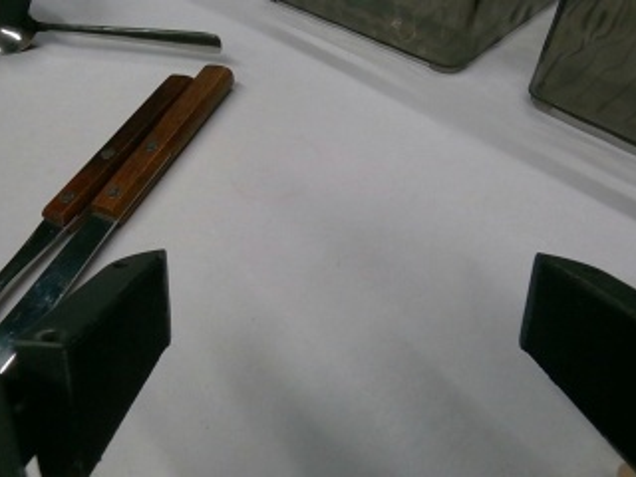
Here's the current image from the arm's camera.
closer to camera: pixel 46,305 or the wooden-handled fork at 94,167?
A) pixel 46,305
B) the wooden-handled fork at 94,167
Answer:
A) pixel 46,305
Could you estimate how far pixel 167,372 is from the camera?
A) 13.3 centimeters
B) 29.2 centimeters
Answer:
A) 13.3 centimeters
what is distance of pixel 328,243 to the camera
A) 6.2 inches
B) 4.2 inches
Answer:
A) 6.2 inches
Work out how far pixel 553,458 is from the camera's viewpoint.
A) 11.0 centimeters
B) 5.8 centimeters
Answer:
A) 11.0 centimeters
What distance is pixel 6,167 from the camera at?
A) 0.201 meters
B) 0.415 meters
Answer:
A) 0.201 meters
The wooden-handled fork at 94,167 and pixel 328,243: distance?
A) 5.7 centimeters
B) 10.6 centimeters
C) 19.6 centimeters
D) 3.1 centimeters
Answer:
B) 10.6 centimeters
